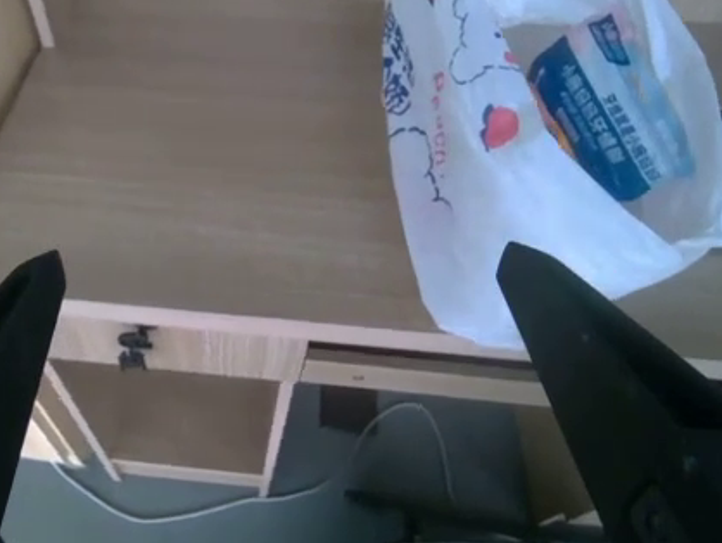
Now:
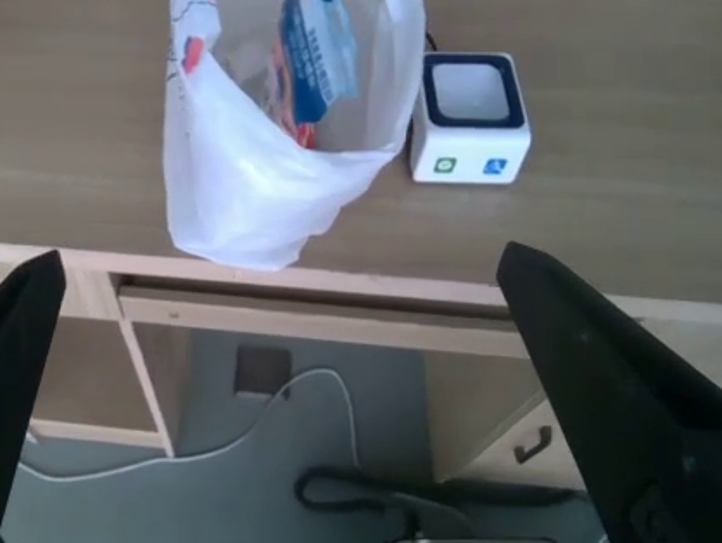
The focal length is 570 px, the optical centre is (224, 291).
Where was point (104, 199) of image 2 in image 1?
[316, 263]
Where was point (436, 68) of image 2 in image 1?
hidden
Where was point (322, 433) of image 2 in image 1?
[416, 472]
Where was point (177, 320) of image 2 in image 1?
[358, 382]
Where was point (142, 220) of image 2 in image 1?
[363, 287]
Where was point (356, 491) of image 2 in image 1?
[457, 535]
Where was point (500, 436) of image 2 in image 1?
hidden
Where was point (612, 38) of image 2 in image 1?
out of view
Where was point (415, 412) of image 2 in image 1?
[509, 449]
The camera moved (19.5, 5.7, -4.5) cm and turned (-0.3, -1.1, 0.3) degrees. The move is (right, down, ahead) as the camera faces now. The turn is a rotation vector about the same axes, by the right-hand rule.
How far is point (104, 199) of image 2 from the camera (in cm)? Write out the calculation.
In image 1: (316, 263)
Lens distortion: small
With the camera's turn undone = (316, 263) rotated by (0.3, 1.1, -0.3) degrees = (327, 259)
Shift in x = 327 - 104 = 223 px
Pixels from centre = 327 - 224 = 103 px
Depth = (focal length · move right - pixels from centre · move ahead) / shift = (570 · 19.5 - 103 · (-4.5)) / 223 = (11115 - (-463.5)) / 223 = 11578.5 / 223 = 51.9 cm
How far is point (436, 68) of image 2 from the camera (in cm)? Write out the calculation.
In image 1: hidden, so can't triangulate
Depth ≈ 52.5 cm
